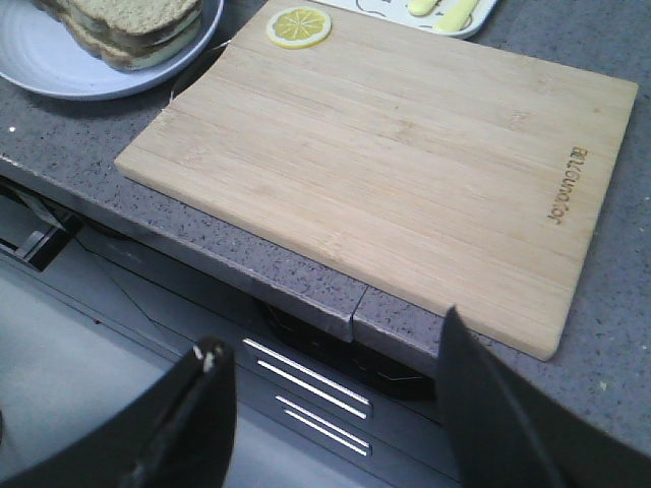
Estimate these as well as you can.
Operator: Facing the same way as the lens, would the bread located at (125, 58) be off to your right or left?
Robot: Left.
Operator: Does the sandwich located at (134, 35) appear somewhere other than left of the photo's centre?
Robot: No.
